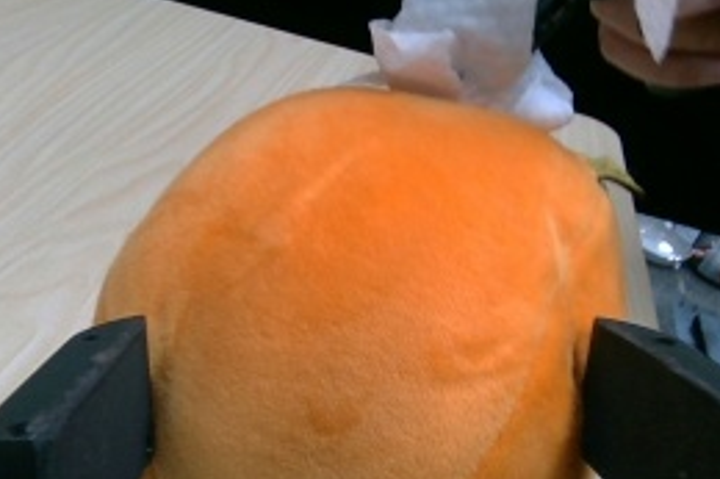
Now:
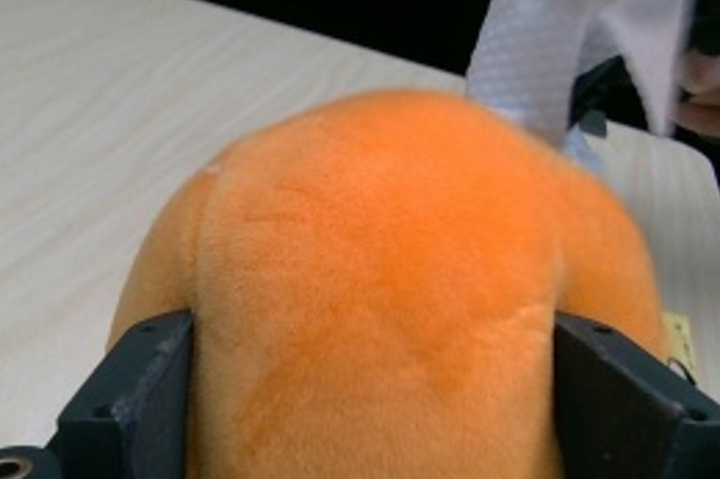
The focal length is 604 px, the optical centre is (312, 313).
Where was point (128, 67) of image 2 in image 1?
[11, 60]
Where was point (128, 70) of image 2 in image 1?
[11, 63]
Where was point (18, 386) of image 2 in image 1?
out of view
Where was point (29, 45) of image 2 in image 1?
out of view
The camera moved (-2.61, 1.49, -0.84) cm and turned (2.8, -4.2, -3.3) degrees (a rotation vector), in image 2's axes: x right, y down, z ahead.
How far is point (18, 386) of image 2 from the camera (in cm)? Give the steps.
Same point in image 1: out of view, so can't triangulate
Depth ≈ 18.2 cm
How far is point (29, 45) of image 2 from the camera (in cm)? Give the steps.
Same point in image 1: out of view, so can't triangulate
Depth ≈ 37.6 cm
